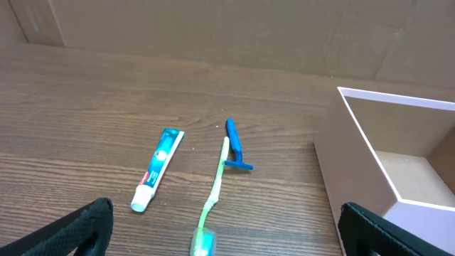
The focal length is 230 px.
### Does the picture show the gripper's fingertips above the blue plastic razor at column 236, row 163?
no

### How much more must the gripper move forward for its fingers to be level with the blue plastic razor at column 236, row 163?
0.192 meters

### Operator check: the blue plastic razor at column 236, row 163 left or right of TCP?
right

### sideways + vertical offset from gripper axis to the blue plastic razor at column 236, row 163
0.011 meters right, 0.109 meters down

